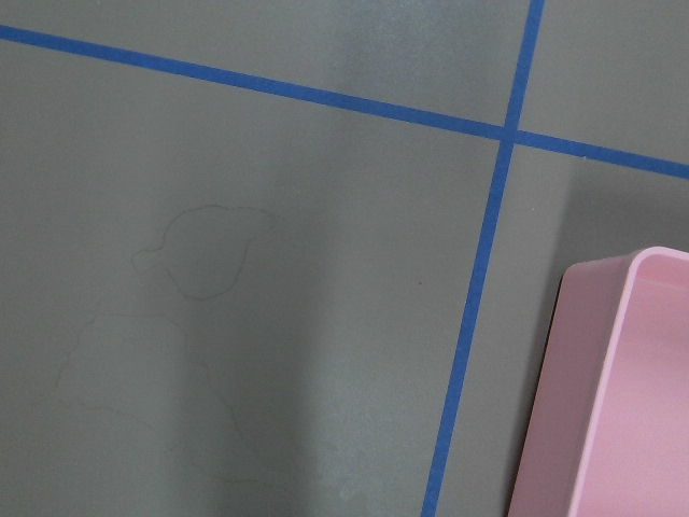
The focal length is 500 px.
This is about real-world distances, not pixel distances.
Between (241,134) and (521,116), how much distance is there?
0.202m

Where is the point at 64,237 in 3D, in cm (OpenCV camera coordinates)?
(-20.5, -1.4, 36.2)

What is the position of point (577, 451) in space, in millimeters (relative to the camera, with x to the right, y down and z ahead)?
(122, 103, 263)

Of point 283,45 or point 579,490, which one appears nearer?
point 579,490

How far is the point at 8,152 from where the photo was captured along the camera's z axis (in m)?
0.362

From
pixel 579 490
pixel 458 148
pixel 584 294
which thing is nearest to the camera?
pixel 579 490

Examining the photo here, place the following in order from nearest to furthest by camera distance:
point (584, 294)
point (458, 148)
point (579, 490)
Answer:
point (579, 490), point (584, 294), point (458, 148)

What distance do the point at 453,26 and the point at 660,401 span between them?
0.307m

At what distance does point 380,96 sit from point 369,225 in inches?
3.68

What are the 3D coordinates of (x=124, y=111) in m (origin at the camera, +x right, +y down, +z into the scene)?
(-0.161, -0.106, 0.361)

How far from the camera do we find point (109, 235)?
362 mm

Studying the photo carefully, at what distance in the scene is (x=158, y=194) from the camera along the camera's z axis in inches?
14.22

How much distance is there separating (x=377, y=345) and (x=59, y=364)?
0.232m

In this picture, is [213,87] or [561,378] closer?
[561,378]

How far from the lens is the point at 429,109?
359 millimetres

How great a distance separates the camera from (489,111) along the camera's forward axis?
1.174ft

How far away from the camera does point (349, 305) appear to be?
0.360 meters

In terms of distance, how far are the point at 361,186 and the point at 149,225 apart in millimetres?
156

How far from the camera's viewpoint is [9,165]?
1.189 feet

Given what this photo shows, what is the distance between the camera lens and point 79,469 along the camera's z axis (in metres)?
0.363

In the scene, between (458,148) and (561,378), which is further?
(458,148)

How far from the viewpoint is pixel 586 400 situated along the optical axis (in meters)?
0.273

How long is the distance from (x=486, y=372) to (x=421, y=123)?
7.29 inches
